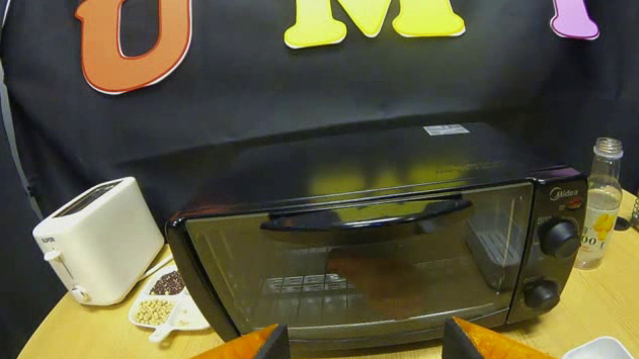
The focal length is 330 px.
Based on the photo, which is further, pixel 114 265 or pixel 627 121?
pixel 627 121

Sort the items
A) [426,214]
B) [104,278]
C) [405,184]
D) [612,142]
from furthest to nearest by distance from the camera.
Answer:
1. [104,278]
2. [612,142]
3. [405,184]
4. [426,214]

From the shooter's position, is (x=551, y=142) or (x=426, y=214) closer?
(x=426, y=214)

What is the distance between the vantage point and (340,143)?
36.6 centimetres

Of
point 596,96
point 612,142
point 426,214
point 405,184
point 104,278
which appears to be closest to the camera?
point 426,214

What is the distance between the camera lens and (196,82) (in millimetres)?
528

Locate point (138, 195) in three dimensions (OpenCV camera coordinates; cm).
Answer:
(-32.6, 2.9, 51.3)

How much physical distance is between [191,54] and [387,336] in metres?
0.57

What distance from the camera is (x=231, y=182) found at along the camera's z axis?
0.28m

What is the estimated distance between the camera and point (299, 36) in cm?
51.0

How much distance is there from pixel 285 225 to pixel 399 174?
9.5cm

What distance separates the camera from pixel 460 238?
21.5 cm

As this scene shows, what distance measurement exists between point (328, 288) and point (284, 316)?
0.181 feet

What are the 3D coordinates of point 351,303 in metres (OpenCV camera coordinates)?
(0.024, 0.117, 0.249)

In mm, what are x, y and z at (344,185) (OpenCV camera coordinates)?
(18, 5, 231)

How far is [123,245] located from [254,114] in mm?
331

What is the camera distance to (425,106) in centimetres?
54.2

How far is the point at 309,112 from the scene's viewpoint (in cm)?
54.6

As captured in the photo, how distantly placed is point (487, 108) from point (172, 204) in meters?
0.64

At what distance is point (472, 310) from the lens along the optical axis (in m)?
0.24

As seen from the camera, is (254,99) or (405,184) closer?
(405,184)

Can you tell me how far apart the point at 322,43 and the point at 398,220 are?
1.449 feet

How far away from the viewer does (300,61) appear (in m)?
0.52
